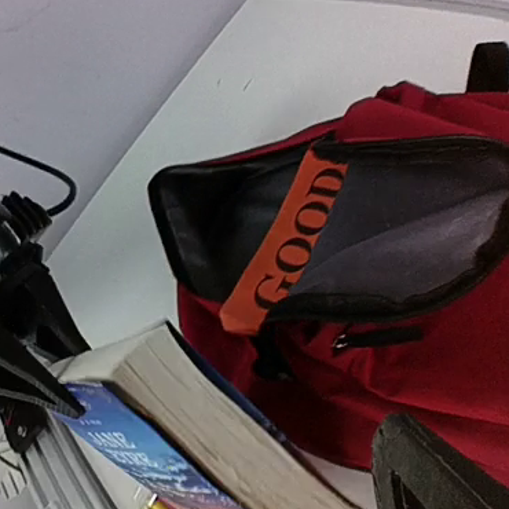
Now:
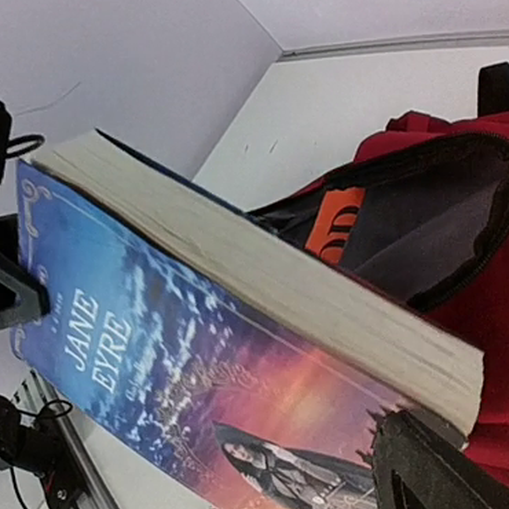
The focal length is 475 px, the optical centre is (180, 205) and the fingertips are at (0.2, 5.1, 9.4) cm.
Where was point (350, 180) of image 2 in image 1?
[343, 155]
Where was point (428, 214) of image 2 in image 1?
[423, 203]
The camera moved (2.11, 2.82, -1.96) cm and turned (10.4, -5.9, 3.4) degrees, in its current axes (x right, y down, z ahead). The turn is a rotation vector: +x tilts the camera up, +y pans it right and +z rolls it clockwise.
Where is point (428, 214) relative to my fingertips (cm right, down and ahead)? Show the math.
Match in image 1: (423, 203)
Lens distortion: significant, but it mostly cancels in the depth
Corrected for the turn = (423, 203) rotated by (-10.4, 5.9, -3.4) degrees = (494, 276)
Parallax in x = 494 - 428 = 66 px
Pixels from centre = 494 - 180 = 314 px
Depth = (focal length * move right - pixels from centre * move ahead) / parallax = (475 * 2.11 - 314 * (-1.96)) / 66 = (1002.25 - (-615.44)) / 66 = 1617.69 / 66 = 24.5 cm
Right of the camera ~ 14.2 cm
Down from the camera ~ 0.5 cm
From the fingertips = (right, down, depth) - fingertips = (14.2, 0.5, 24.5) - (0.2, 5.1, 9.4) = (14.0, -4.6, 15.1) cm
Is that point where the fingertips would close? no
